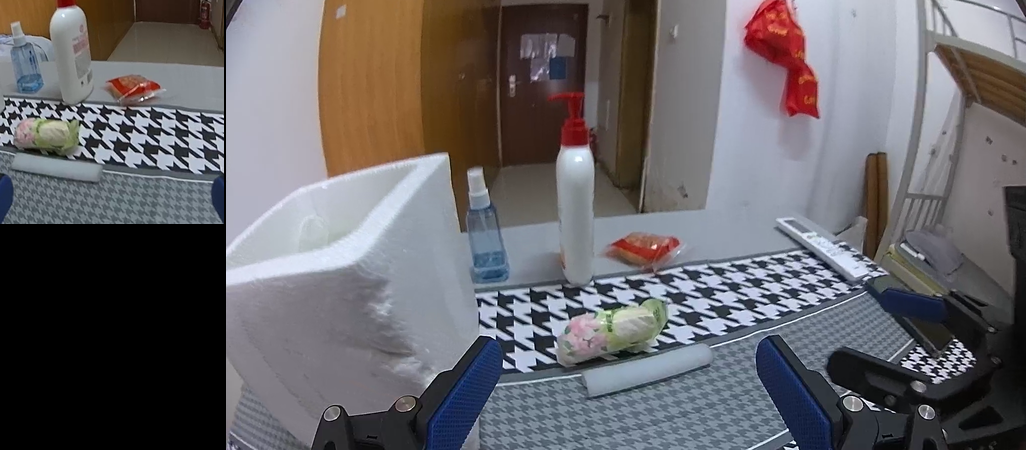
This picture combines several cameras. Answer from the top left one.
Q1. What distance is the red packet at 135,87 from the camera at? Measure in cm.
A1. The depth is 34.9 cm.

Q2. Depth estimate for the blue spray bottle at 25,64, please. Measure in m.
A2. Looks like 0.392 m.

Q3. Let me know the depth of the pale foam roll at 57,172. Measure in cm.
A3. Somewhere near 24.8 cm.

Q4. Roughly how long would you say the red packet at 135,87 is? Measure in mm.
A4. Approximately 79 mm.

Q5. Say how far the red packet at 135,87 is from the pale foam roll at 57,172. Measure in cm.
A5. Close to 16.9 cm.

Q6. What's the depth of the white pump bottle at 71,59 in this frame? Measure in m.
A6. Looks like 0.331 m.

